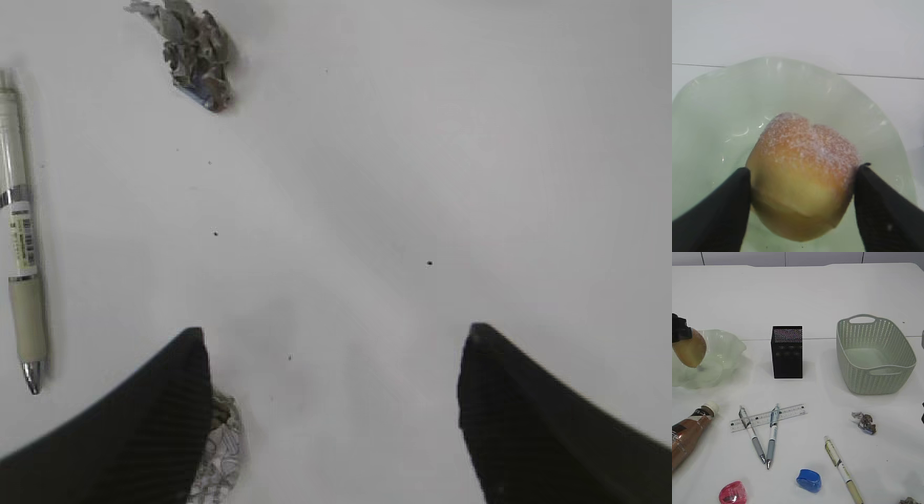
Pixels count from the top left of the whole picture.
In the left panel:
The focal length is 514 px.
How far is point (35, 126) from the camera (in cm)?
23.7
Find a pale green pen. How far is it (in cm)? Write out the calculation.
Position in the image: (20, 235)
Edges: (4, 69), (37, 393)
Size in the image = sqrt((37 - 4)**2 + (393 - 69)**2) = 326 px
True size ~ 14.8 cm
Depth = focal length * true size / size in the image = 514 * 14.8 / 326 = 23.3 cm
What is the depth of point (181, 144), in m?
0.239
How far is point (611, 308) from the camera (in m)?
0.248
